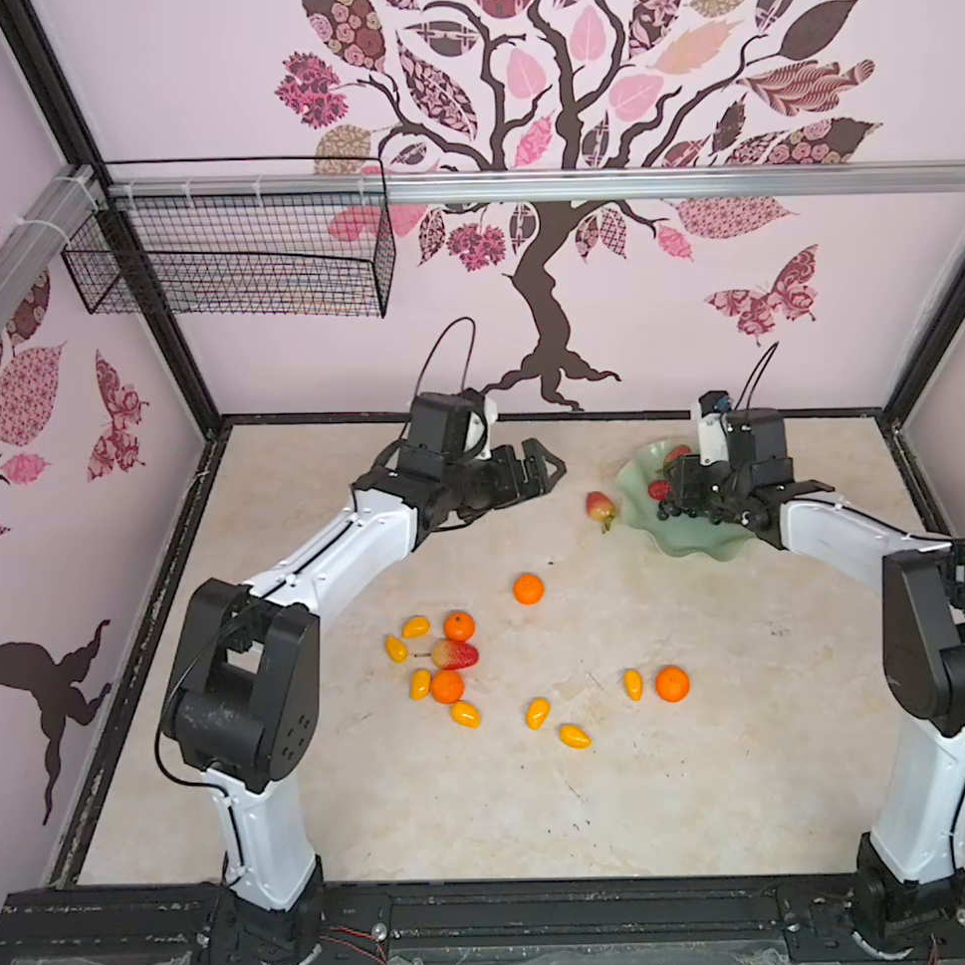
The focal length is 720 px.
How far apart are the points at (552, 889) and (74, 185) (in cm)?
98.2
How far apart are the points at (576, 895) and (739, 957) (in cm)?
17.4
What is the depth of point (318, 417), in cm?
125.5
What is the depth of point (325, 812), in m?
0.84
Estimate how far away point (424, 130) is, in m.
0.90
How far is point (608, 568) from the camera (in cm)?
105.3
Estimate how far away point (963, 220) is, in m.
1.03
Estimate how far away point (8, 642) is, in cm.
79.4
